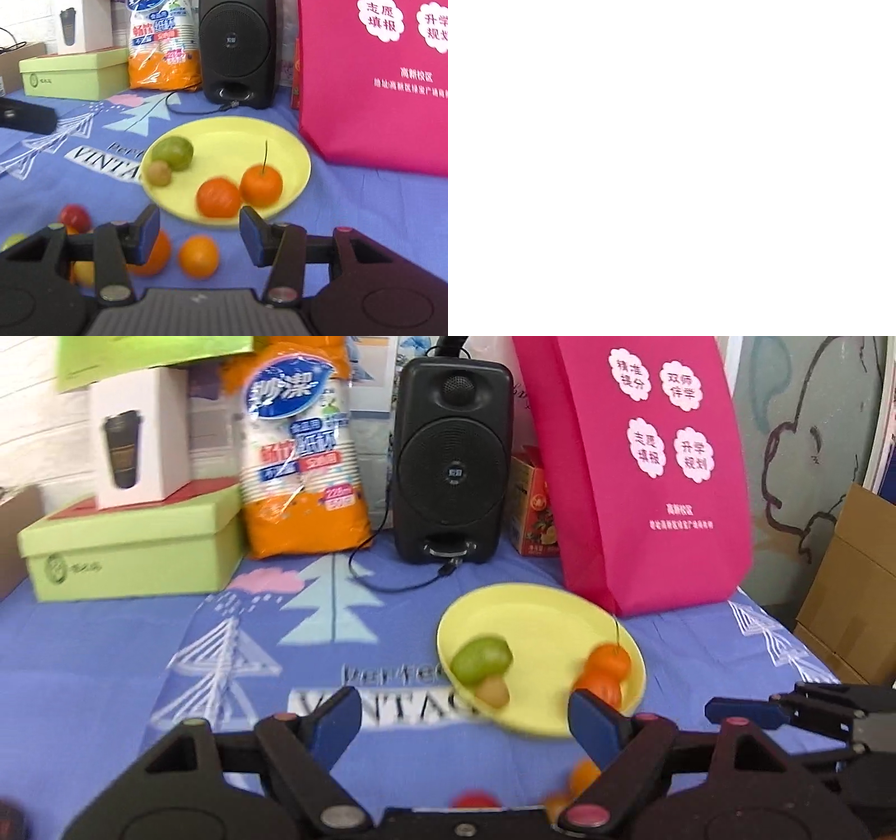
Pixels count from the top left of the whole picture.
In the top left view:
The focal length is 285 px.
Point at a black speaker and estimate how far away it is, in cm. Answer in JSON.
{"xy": [235, 37], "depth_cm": 41.5}
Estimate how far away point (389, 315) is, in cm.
4.1
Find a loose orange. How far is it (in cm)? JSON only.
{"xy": [199, 256], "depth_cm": 19.4}
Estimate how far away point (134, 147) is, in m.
0.384
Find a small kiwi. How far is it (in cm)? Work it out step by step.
Pixel: (158, 173)
Endpoints: (154, 185), (161, 160)
Apparent size = √((161 − 154)² + (185 − 160)²) = 26 px
Real size ≈ 2.7 cm
Depth = focal length × real size ÷ apparent size = 285 × 2.7 ÷ 26 = 29.6 cm
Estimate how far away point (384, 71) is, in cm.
28.1
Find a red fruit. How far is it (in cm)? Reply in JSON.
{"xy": [75, 217], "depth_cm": 23.5}
